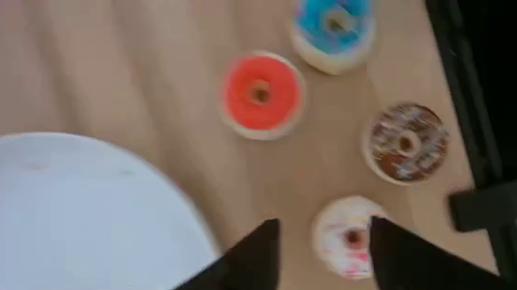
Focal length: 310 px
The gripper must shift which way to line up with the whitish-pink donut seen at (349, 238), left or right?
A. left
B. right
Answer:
B
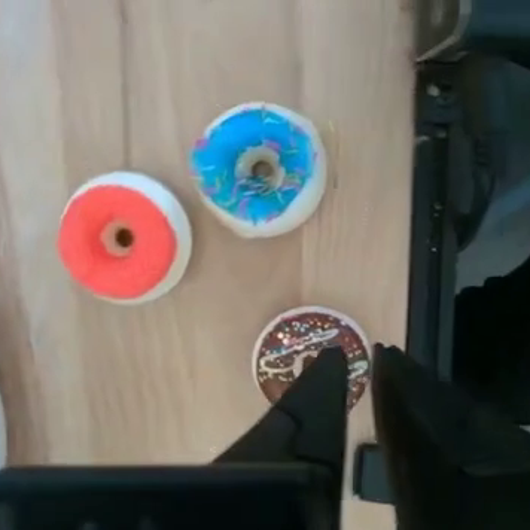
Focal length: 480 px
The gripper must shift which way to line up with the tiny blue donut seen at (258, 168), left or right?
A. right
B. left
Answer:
B
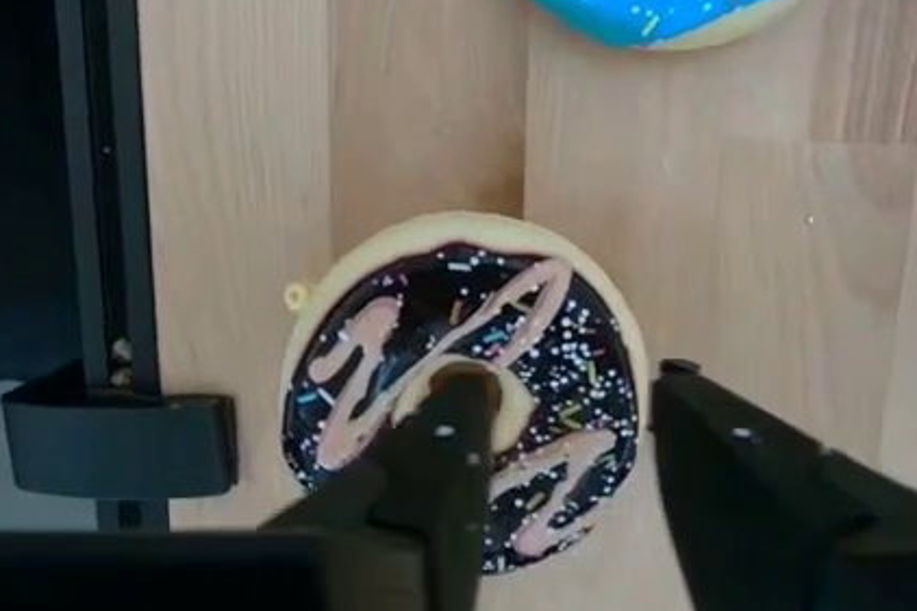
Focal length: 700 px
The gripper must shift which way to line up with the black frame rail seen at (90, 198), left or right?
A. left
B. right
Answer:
A
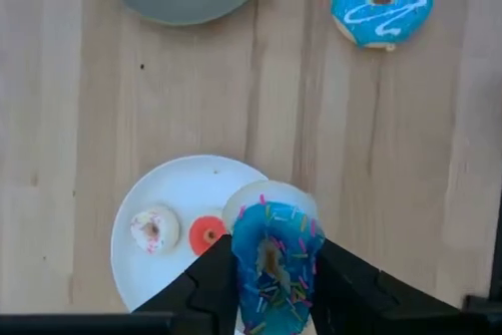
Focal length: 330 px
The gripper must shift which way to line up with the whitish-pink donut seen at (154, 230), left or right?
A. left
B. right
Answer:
A
